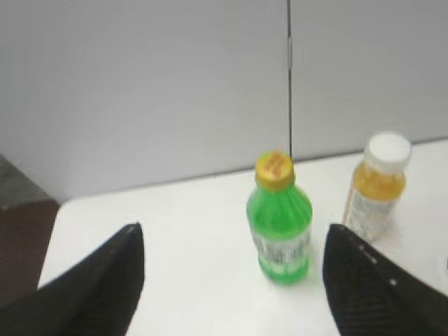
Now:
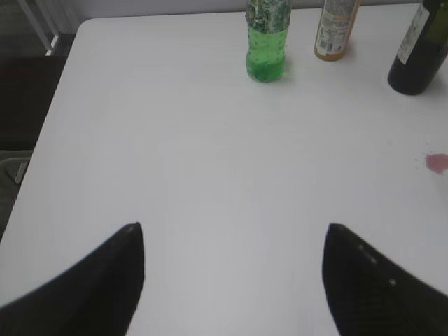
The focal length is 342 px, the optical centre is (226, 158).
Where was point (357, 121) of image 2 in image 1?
out of view
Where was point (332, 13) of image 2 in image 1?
[362, 211]
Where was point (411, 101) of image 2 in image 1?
out of view
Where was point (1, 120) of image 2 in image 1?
out of view
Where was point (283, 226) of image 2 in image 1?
out of view
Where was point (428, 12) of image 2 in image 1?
out of view
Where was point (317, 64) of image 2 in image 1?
hidden
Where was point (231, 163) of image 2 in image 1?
out of view
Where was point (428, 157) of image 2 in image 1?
out of view
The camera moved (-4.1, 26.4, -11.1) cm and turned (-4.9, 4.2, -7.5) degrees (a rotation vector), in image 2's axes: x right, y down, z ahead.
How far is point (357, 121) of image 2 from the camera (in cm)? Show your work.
Match in image 1: out of view, so can't triangulate
Depth by eye ≈ 51.7 cm
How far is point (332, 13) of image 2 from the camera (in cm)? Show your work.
Match in image 1: (362, 211)
Lens distortion: small
Without the rotation = (362, 211) rotated by (4.9, -4.2, 7.5) degrees = (327, 196)
Shift in y = 196 - 13 = 183 px
Pixels from centre = 196 - 158 = 38 px
Depth = (focal length * move down - pixels from centre * move ahead) / shift = (342 * 26.4 - 38 * (-11.1)) / 183 = (9028.8 - (-421.8)) / 183 = 9450.6 / 183 = 51.6 cm
